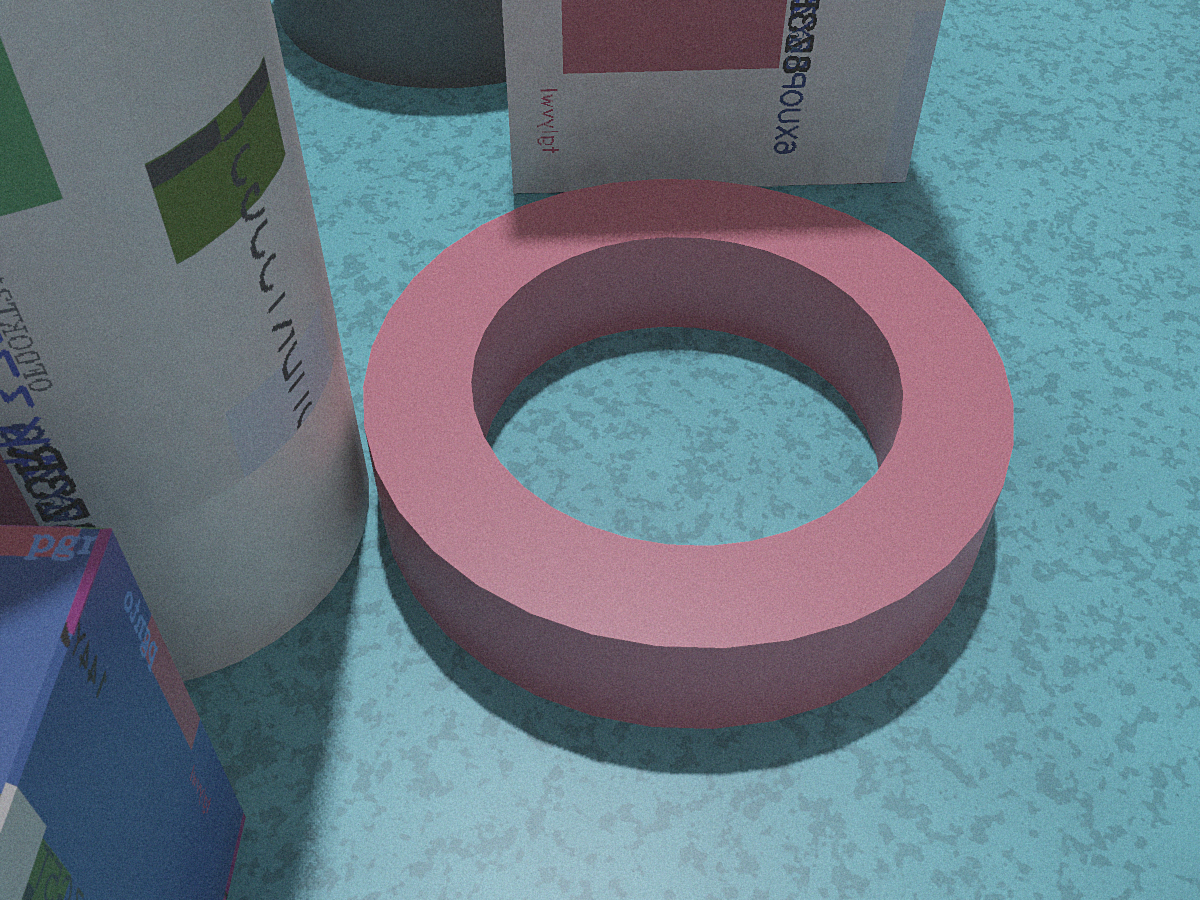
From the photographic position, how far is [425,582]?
21.2cm

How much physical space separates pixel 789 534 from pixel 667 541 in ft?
0.113

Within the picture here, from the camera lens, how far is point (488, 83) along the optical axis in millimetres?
328

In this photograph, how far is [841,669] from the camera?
20.1cm

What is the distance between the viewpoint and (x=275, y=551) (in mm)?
203

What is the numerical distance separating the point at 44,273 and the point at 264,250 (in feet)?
0.103

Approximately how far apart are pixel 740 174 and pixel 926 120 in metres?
0.057

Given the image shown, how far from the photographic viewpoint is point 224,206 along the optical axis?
0.160 m

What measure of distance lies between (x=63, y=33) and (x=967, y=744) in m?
0.163

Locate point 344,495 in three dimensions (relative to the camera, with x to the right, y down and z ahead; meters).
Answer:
(-0.044, 0.008, 0.218)

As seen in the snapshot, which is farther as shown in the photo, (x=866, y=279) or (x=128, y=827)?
(x=866, y=279)

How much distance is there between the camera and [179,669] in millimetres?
208

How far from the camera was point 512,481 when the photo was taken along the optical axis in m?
0.208

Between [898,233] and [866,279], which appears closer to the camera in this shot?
[866,279]

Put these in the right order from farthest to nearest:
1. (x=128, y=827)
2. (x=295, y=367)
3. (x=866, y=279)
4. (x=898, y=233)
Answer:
(x=898, y=233), (x=866, y=279), (x=295, y=367), (x=128, y=827)

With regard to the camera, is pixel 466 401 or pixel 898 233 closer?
pixel 466 401

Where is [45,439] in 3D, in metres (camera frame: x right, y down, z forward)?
(-0.072, -0.001, 0.164)

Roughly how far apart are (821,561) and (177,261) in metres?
0.104

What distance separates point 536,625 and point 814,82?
0.487ft

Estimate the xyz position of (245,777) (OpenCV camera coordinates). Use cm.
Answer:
(-5.6, 5.1, 20.0)

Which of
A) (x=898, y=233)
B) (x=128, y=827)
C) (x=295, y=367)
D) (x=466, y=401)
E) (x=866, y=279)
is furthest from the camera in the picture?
(x=898, y=233)

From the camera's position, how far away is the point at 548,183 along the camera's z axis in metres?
0.295

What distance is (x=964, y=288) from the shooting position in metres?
0.276
